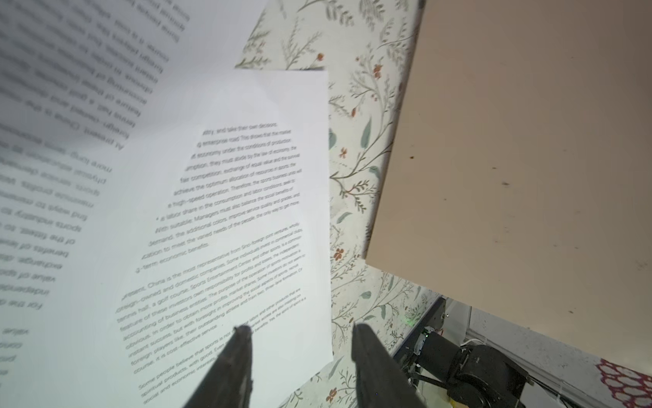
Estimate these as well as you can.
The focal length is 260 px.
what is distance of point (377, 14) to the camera roughly 239 millimeters
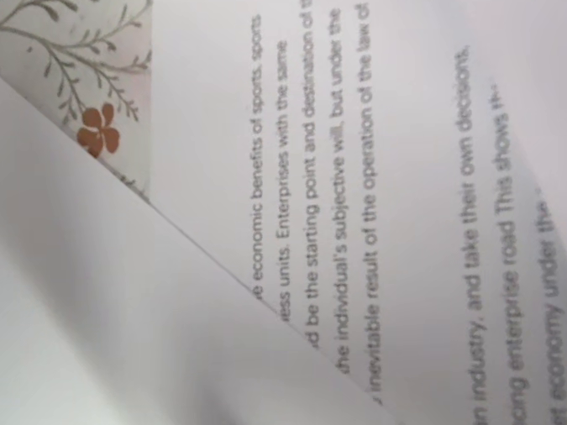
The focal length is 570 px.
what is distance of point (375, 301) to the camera roughly 114 millimeters
